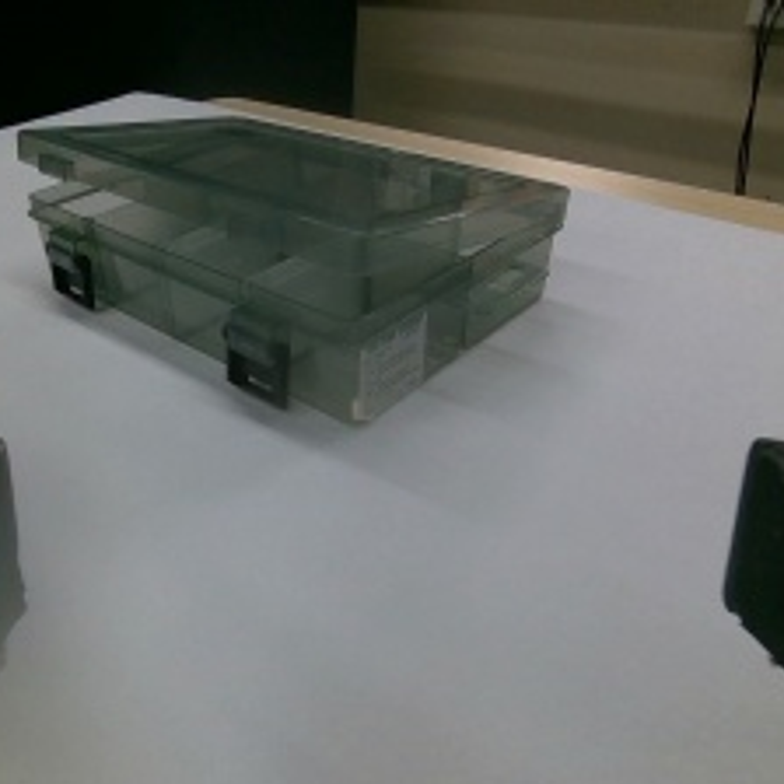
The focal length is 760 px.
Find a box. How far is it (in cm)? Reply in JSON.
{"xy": [173, 204], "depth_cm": 28.7}
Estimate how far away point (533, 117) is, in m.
1.528
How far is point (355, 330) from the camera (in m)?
0.233
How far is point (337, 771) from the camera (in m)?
0.160
